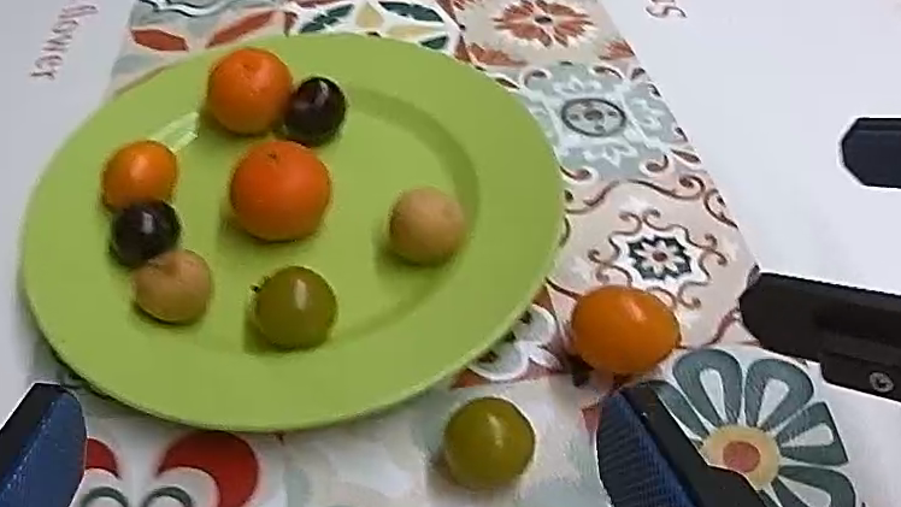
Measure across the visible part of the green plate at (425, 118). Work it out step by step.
True size ≈ 21.1 cm
Edge pixels: (28, 300), (556, 165)
Size in the image = sqrt((556 - 28)^2 + (300 - 165)^2) = 545 px
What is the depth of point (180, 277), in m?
0.251
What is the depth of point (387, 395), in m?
0.219
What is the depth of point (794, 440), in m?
0.207
